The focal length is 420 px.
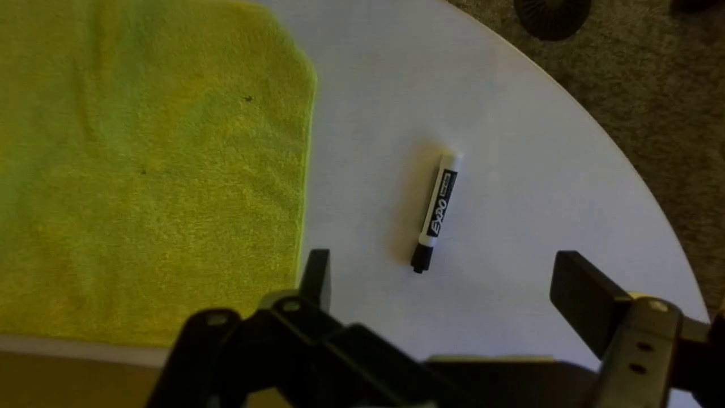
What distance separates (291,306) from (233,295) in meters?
0.31

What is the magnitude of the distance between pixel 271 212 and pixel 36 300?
0.729ft

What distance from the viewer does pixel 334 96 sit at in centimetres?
37.1

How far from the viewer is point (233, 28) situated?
0.35m

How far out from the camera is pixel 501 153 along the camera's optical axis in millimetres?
401

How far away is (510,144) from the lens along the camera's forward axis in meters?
0.40

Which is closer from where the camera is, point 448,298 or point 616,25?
point 448,298

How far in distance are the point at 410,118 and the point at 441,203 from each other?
85 millimetres

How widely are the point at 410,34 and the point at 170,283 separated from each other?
1.030ft

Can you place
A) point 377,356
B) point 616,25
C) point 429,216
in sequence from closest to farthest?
1. point 377,356
2. point 429,216
3. point 616,25

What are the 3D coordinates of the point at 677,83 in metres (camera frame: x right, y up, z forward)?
(0.865, 0.340, 1.149)

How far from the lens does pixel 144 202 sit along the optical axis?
0.37 metres

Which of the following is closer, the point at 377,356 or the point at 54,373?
the point at 377,356

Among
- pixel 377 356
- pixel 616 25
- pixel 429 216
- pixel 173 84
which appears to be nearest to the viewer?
pixel 377 356

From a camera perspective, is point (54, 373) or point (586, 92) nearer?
point (54, 373)

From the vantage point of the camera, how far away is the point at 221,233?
0.38m

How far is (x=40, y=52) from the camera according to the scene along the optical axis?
333mm

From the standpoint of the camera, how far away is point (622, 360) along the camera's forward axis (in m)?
0.09

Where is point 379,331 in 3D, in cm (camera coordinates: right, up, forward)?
(1.5, -12.7, 42.1)

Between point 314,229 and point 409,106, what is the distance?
14.5 centimetres

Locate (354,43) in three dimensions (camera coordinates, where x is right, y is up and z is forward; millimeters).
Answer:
(-8, 143, 364)

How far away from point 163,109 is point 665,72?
130.0 centimetres

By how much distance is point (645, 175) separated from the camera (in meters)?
1.19
